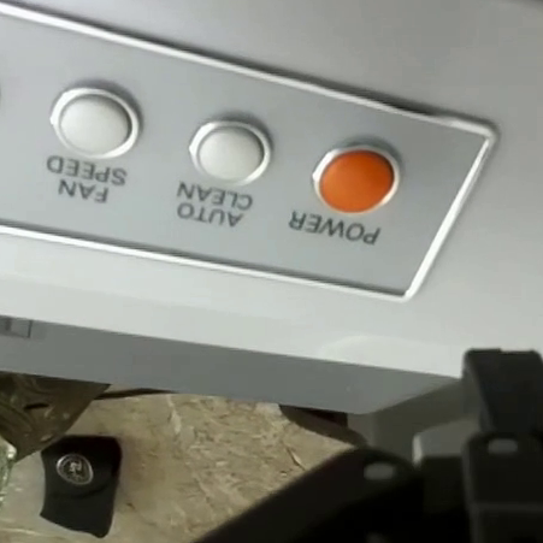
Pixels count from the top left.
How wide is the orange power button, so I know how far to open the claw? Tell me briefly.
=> About 0.017m, judging by the image.
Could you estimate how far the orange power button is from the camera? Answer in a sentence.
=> I'd estimate 0.178m.
